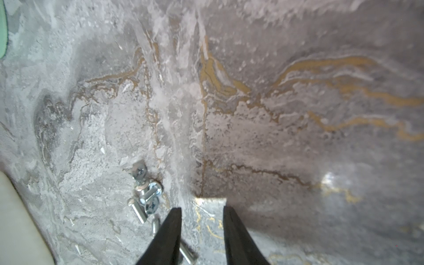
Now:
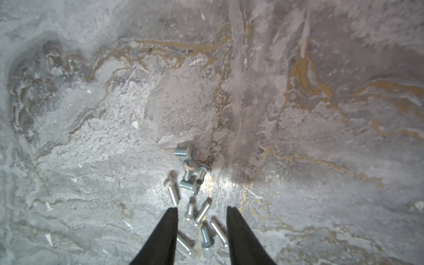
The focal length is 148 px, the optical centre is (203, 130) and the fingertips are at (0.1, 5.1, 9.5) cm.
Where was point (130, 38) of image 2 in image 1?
[83, 81]
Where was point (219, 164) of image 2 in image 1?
[168, 181]
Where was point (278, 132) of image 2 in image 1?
[208, 142]
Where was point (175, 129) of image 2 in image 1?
[127, 151]
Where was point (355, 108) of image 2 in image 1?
[282, 101]
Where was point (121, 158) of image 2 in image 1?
[101, 180]
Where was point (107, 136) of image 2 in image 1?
[89, 163]
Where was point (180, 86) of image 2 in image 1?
[121, 111]
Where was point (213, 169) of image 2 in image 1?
[164, 186]
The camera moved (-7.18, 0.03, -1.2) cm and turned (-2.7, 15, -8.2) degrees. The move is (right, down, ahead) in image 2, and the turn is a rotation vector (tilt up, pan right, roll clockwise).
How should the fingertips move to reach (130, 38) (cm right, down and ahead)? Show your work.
Same point in image 1: (83, 81)
Lens distortion: small
Without the rotation = (83, 81) rotated by (2.7, -15, 8.2) degrees = (8, 30)
Shift in x = 8 - 130 = -122 px
Pixels from centre = 8 - 203 = -195 px
Depth = (focal length × move right - pixels from centre × move ahead) / shift = (148 × (-7.18) - (-195) × (-1.2)) / (-122) = (-1062.64 - 234) / (-122) = -1296.64 / (-122) = 10.6 cm
Right of the camera ≈ -5.2 cm
Down from the camera ≈ -6.1 cm
Offset = (right, down, depth) - fingertips = (-5.2, -6.1, 10.6) - (0.1, 5.1, 9.5) = (-5.3, -11.2, 1.1) cm
Between the fingers? no
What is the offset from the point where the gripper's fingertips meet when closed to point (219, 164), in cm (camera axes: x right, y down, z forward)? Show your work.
Same point in image 1: (168, 181)
Lens distortion: small
Without the rotation = (168, 181) rotated by (2.7, -15, 8.2) degrees = (117, 170)
Shift in x = 117 - 219 = -102 px
Pixels from centre = 117 - 203 = -86 px
Depth = (focal length × move right - pixels from centre × move ahead) / shift = (148 × (-7.18) - (-86) × (-1.2)) / (-102) = (-1062.64 - 103.2) / (-102) = -1165.84 / (-102) = 11.4 cm
Right of the camera = (x - centre x) × depth / focal length = (219 - 203) × 11.4 / 148 = 1.2 cm
Down from the camera = (y - centre y) × depth / focal length = (164 - 130) × 11.4 / 148 = 2.6 cm
Offset = (right, down, depth) - fingertips = (1.2, 2.6, 11.4) - (0.1, 5.1, 9.5) = (1.1, -2.5, 1.9) cm
Between the fingers? no
